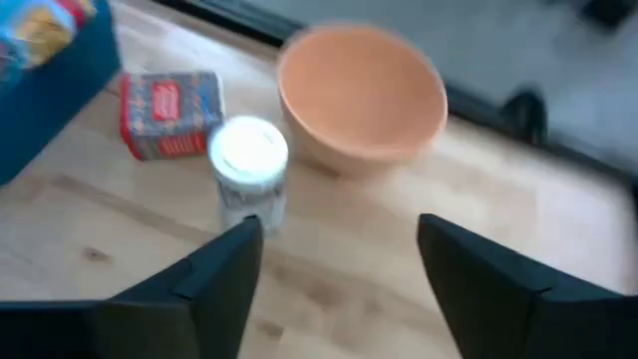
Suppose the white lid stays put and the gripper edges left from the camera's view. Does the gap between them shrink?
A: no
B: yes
B
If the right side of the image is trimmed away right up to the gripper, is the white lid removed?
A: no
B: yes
A
